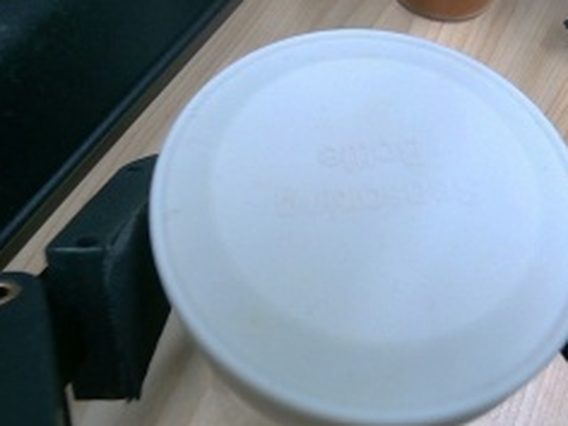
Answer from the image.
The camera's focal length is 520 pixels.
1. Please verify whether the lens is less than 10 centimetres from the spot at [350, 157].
yep
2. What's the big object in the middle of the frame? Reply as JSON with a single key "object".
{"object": "round white lid"}
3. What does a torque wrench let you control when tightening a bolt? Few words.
The tightening torque applied
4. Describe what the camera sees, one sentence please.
A round white lid with faint embossed lettering fills most of the view above a light wood-grain surface, with black gripper-like parts at the left.
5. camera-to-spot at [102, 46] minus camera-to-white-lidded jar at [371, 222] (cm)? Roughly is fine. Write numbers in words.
nineteen centimetres
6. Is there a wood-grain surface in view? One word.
Yes
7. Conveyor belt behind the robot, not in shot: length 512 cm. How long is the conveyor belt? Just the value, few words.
512 cm
